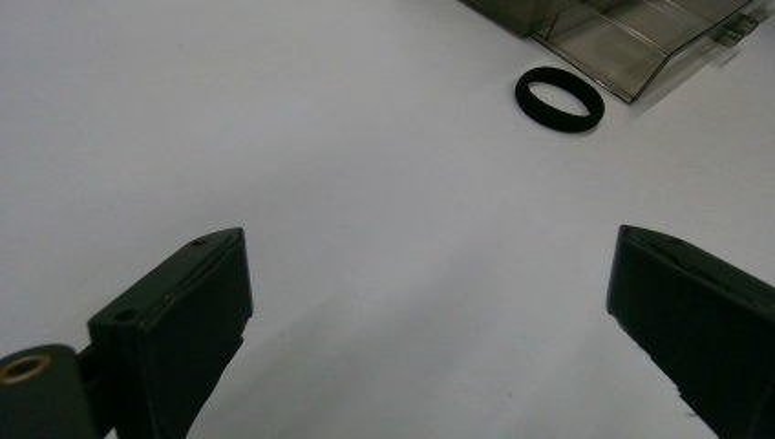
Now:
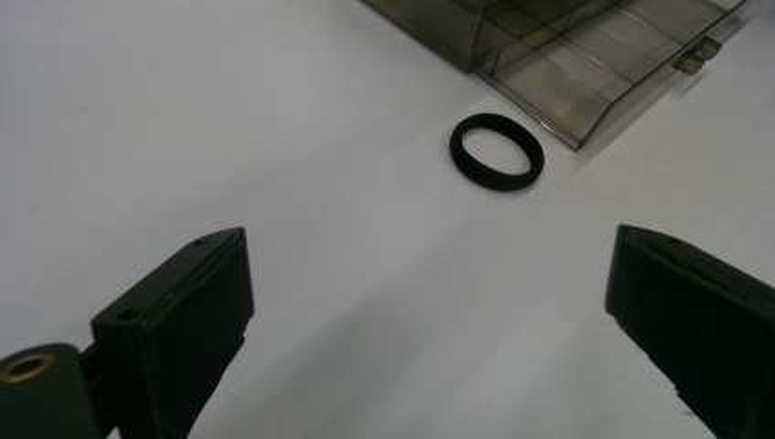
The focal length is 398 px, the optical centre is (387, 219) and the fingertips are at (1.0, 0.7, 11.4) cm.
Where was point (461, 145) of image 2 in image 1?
[527, 90]
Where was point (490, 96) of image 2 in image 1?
[547, 57]
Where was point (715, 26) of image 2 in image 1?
[749, 7]
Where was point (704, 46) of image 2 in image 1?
[742, 22]
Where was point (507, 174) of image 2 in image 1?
[572, 115]
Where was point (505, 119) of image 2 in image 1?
[566, 73]
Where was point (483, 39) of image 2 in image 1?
[541, 6]
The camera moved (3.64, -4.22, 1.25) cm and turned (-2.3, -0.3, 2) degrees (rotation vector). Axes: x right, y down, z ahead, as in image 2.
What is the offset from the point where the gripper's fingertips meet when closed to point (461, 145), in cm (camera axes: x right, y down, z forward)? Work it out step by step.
Match in image 1: (527, 90)
Lens distortion: small
Corrected for the turn = (527, 90) rotated by (2.3, 0.3, -2) degrees = (526, 67)
Disparity in y = 67 - 145 = -78 px
Pixels from centre = 67 - 219 = -152 px
Depth = (focal length * move down - pixels from centre * move ahead) / disparity = (398 * (-4.22) - (-152) * 1.25) / (-78) = (-1679.56 - (-190)) / (-78) = -1489.56 / (-78) = 19.1 cm
Right of the camera = (x - centre x) * depth / focal length = (461 - 387) * 19.1 / 398 = 3.6 cm
Down from the camera = (y - centre y) * depth / focal length = (145 - 219) * 19.1 / 398 = -3.6 cm
From the fingertips = (right, down, depth) - fingertips = (3.6, -3.6, 19.1) - (1.0, 0.7, 11.4) = (2.6, -4.3, 7.7) cm
Would closing now pinch that exact spot? no
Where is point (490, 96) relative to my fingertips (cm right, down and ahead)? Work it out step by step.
Match in image 1: (547, 57)
Lens distortion: small
Corrected for the turn = (547, 57) rotated by (2.3, 0.3, -2) degrees = (546, 32)
Disparity in y = 32 - 96 = -64 px
Pixels from centre = 32 - 219 = -187 px
Depth = (focal length * move down - pixels from centre * move ahead) / disparity = (398 * (-4.22) - (-187) * 1.25) / (-64) = (-1679.56 - (-233.75)) / (-64) = -1445.81 / (-64) = 22.6 cm
Right of the camera = (x - centre x) * depth / focal length = (490 - 387) * 22.6 / 398 = 5.8 cm
Down from the camera = (y - centre y) * depth / focal length = (96 - 219) * 22.6 / 398 = -7.0 cm
From the fingertips = (right, down, depth) - fingertips = (5.8, -7.0, 22.6) - (1.0, 0.7, 11.4) = (4.8, -7.7, 11.2) cm
Would closing now pinch that exact spot? no
